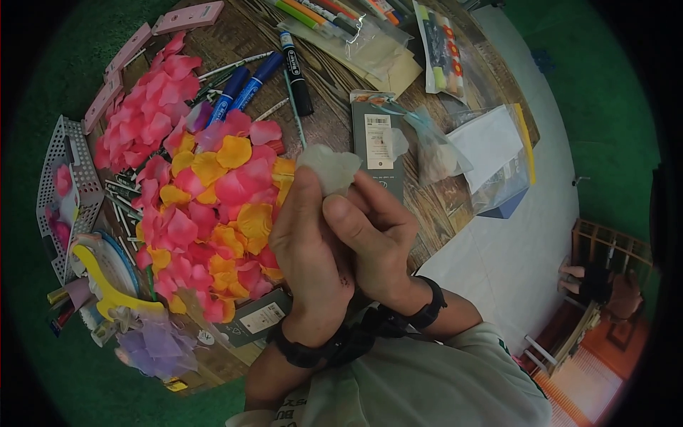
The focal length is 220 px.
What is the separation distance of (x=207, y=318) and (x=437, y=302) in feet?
1.13

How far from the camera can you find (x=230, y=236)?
233 millimetres

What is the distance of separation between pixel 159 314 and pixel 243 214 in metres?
0.28

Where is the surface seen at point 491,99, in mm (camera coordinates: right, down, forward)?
(298, -226, 287)

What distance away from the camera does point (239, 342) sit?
1.011ft

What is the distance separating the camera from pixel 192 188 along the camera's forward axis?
0.729 feet

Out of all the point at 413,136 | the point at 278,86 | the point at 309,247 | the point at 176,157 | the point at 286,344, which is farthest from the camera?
the point at 413,136

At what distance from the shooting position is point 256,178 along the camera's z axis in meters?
0.25

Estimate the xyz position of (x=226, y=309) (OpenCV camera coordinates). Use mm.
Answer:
(-169, 142, 294)

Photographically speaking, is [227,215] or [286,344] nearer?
[286,344]

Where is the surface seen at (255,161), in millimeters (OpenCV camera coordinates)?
(-95, -71, 251)

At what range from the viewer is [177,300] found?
295mm

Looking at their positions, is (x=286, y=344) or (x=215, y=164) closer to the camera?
(x=286, y=344)

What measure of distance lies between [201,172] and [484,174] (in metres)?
0.42

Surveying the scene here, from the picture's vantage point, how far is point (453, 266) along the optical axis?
1.21 metres

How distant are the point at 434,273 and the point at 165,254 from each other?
1299mm

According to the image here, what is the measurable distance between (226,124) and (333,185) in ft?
0.60

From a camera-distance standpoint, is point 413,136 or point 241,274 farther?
point 413,136

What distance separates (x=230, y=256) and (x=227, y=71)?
0.848 feet

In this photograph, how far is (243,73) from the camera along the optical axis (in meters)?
0.23

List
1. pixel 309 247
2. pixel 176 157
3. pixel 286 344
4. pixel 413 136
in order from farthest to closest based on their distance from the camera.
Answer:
pixel 413 136
pixel 176 157
pixel 286 344
pixel 309 247

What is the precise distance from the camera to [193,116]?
227 millimetres

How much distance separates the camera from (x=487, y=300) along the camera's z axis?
134.4 cm
